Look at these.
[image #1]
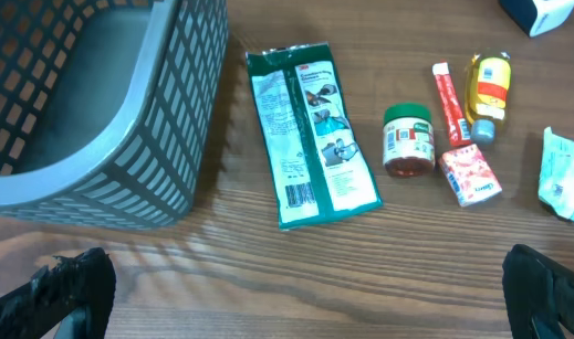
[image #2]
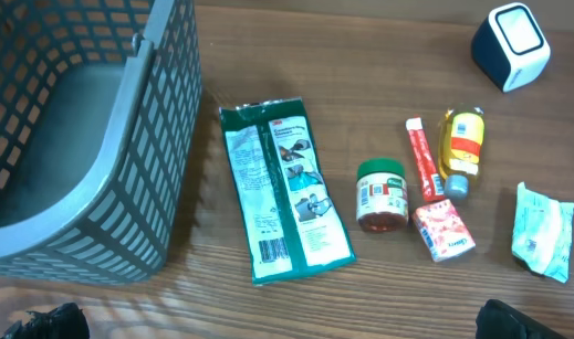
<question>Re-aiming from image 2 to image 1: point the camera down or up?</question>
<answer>down</answer>
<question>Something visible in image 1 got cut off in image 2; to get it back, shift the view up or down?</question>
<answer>down</answer>
